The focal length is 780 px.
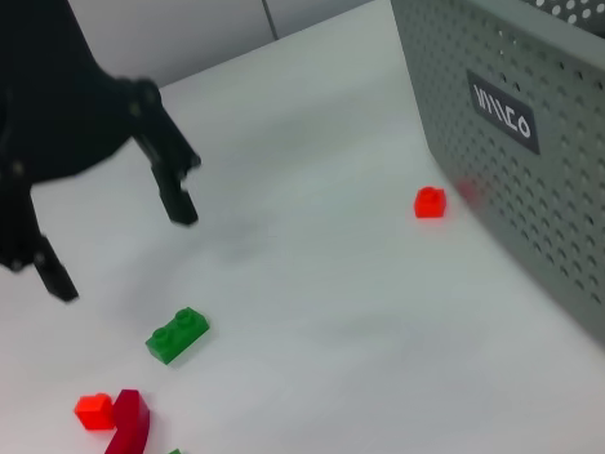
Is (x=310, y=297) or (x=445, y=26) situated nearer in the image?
(x=445, y=26)

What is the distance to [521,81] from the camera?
288 mm

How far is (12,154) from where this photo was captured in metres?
0.322

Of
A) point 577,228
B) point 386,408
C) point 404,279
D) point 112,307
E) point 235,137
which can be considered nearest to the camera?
point 577,228

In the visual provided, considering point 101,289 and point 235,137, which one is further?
point 235,137

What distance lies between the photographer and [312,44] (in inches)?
26.64

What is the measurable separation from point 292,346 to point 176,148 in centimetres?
11.6

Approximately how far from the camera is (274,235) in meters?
0.478

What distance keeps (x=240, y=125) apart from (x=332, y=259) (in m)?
0.197

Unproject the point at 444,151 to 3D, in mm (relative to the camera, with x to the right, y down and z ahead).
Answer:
(79, -42, 436)

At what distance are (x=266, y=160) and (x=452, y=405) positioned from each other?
0.843 feet

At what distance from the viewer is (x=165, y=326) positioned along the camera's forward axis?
42.3 centimetres

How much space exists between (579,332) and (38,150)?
0.248m

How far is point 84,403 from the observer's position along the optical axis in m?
0.391

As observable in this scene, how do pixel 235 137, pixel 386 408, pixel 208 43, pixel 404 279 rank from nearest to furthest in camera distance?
pixel 386 408 → pixel 404 279 → pixel 235 137 → pixel 208 43

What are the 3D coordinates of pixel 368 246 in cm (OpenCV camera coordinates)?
(3.7, 1.1, 44.2)

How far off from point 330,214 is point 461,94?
0.456 feet

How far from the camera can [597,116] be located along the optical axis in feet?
0.825

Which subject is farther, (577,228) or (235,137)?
(235,137)

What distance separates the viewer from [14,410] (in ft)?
1.394

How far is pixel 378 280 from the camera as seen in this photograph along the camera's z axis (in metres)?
0.418

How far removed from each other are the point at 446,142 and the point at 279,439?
0.586 feet

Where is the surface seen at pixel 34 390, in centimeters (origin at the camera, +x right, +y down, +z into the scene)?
(-14.6, 8.9, 43.4)
